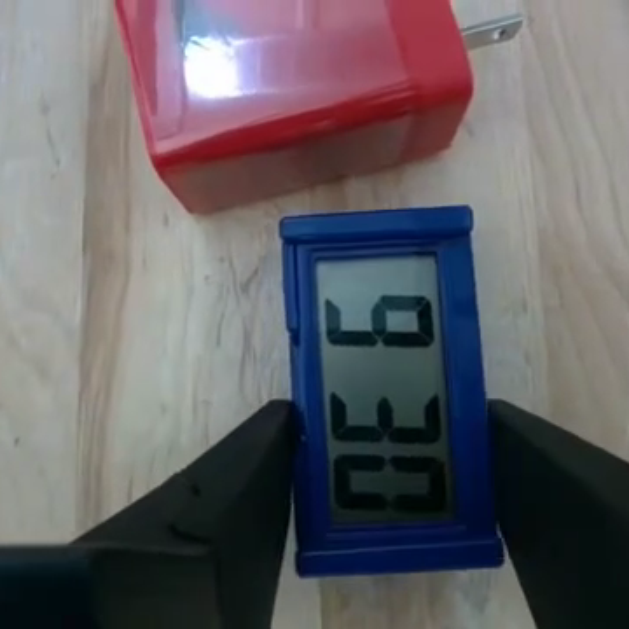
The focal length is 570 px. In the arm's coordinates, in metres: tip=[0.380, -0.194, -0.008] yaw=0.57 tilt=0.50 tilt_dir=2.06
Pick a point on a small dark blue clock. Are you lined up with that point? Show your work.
Small dark blue clock: at (383, 385)
Where the gripper would land: (383, 419)
Offset right in the image ≈ -0.002 m
Offset up in the image ≈ 0.006 m
Image right, in the arm's axes = (cos(yaw), sin(yaw)) = (cos(0.57), sin(0.57)) = (0.842, 0.540)
Image up, in the arm's axes = (-sin(yaw), cos(yaw)) = (-0.540, 0.842)
Move = offset right × image right + offset up × image up = -0.002 × (0.842, 0.540) + 0.006 × (-0.540, 0.842) = (-0.005, 0.004) m
Target = tip + move = (0.380, -0.194) + (-0.005, 0.004) = (0.375, -0.190) m
Length of the move = √((-0.005)² + 0.004²) = 0.006 m
Lined up (within 0.02 m)? 0.006 < 0.02, so yes
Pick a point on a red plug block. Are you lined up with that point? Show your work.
Red plug block: at (290, 79)
Where the gripper would land: (383, 419)
Offset right in the image ≈ -0.019 m
Offset up in the image ≈ 0.058 m
Image right, in the arm's axes = (cos(yaw), sin(yaw)) = (cos(0.57), sin(0.57)) = (0.842, 0.540)
Image up, in the arm's axes = (-sin(yaw), cos(yaw)) = (-0.540, 0.842)
Move = offset right × image right + offset up × image up = -0.019 × (0.842, 0.540) + 0.058 × (-0.540, 0.842) = (-0.047, 0.039) m
Target = tip + move = (0.380, -0.194) + (-0.047, 0.039) = (0.333, -0.155) m
Length of the move = √((-0.047)² + 0.039²) = 0.061 m
Lined up (within 0.02 m)? 0.061 ≥ 0.02, so no
